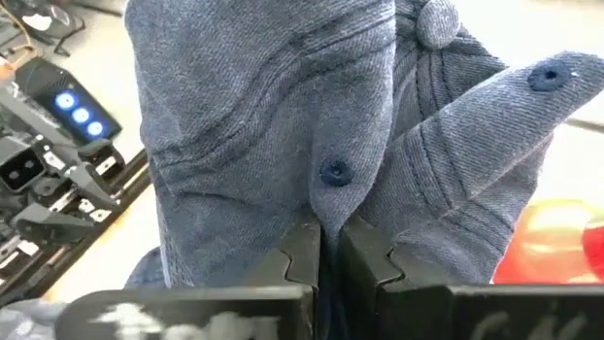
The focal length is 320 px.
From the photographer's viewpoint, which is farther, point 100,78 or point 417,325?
point 100,78

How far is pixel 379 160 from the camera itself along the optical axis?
0.328 feet

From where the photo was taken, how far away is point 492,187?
4.51 inches

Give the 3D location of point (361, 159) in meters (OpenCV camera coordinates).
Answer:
(0.018, -0.003, 0.097)

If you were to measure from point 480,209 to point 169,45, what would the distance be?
0.123 meters

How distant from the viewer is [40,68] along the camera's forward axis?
199.7 centimetres

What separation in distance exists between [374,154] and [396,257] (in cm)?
3.8

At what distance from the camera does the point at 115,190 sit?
635 mm

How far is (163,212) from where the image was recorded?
12.8cm

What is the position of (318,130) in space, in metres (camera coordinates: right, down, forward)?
(0.005, -0.013, 0.106)

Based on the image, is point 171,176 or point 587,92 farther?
point 171,176

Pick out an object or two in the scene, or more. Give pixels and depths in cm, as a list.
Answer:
- top button [436, 19]: 11.2 cm

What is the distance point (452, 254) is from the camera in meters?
0.111

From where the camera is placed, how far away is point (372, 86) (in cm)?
9.7

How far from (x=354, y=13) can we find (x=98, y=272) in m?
0.627

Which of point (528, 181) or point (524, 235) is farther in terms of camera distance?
point (524, 235)

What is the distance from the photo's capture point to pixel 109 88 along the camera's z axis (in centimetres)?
245.7

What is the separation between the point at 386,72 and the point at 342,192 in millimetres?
40
